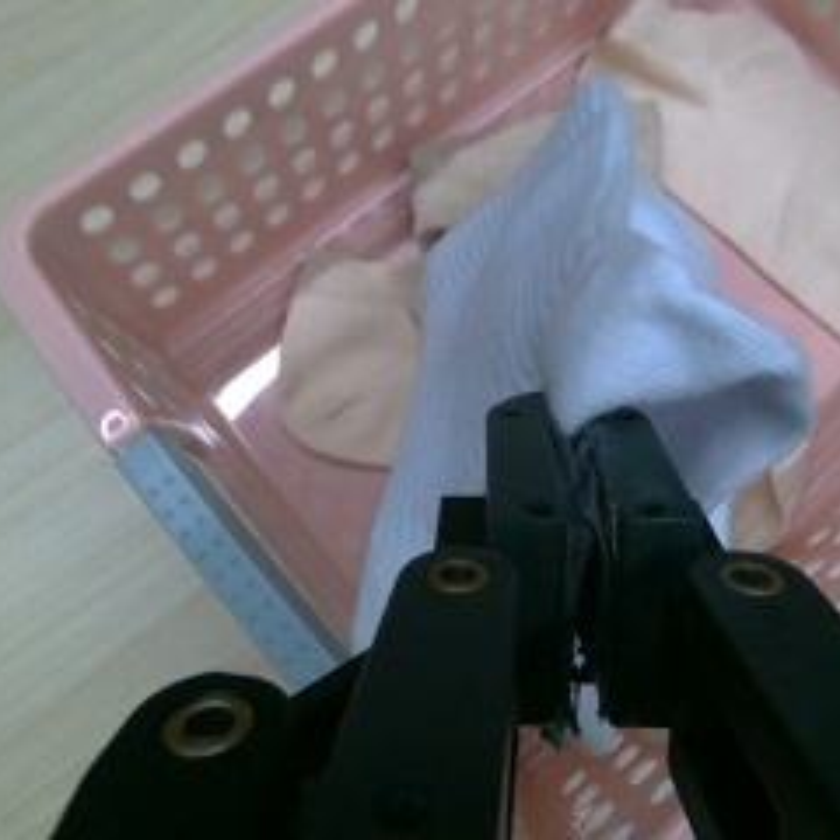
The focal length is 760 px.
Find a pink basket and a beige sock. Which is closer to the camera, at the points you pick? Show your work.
Pink basket: pixel (148, 253), depth ≈ 22.1 cm
Beige sock: pixel (351, 341), depth ≈ 25.7 cm
Depths: 22.1 < 25.7
Closer: pink basket
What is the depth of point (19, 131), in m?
0.28
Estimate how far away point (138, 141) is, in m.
0.19
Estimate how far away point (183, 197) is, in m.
0.21
